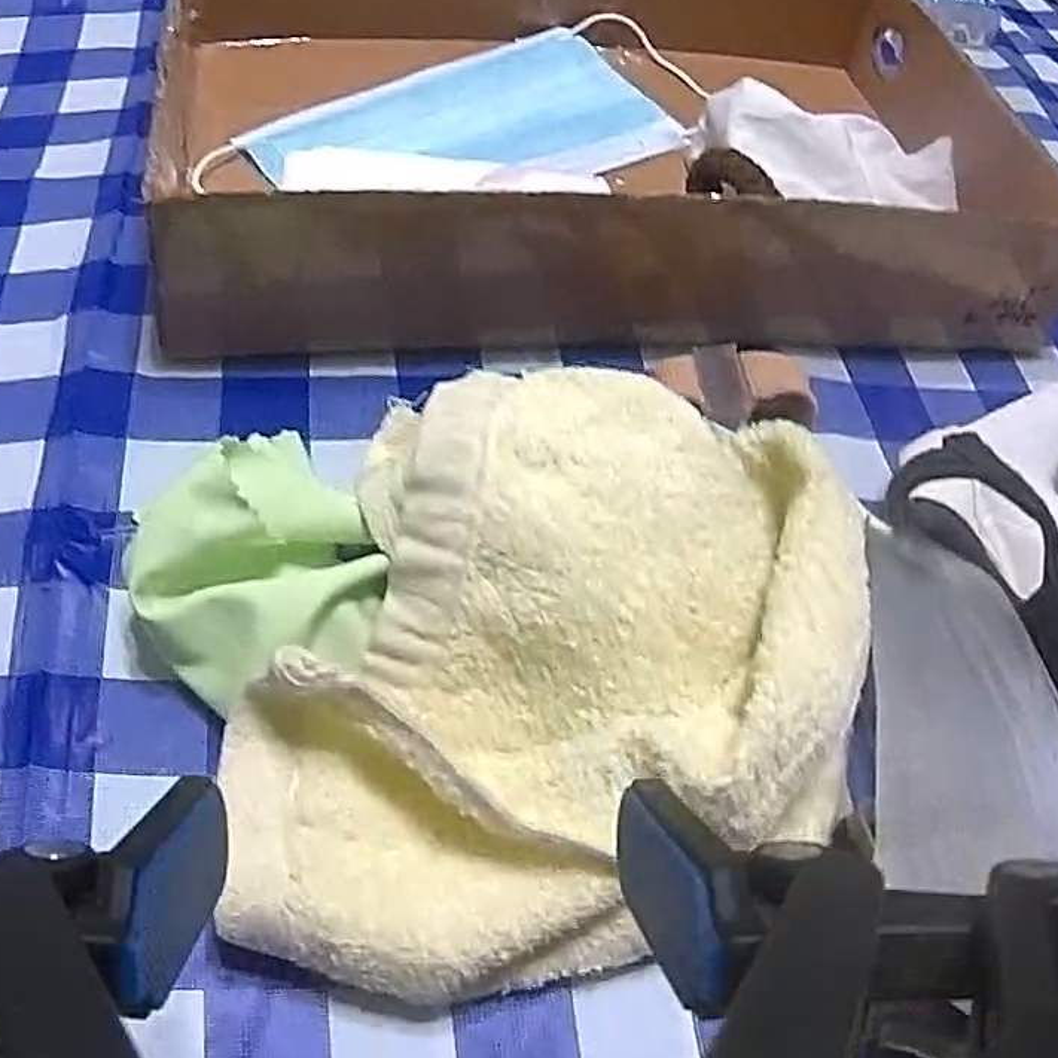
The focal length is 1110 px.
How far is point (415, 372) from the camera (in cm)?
35.6
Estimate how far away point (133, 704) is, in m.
0.276
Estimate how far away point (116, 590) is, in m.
0.296
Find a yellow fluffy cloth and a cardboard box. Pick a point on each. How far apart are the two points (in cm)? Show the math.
Yellow fluffy cloth: pixel (622, 590), depth ≈ 25.1 cm
Cardboard box: pixel (284, 20), depth ≈ 46.5 cm
Difference across the image ≈ 26.8 cm
Depth difference = 46.5 - 25.1 = 21.4 cm
Straight-line distance = √(difference across the image² + depth difference²) = √(26.8² + 21.4²) = 34.3 cm
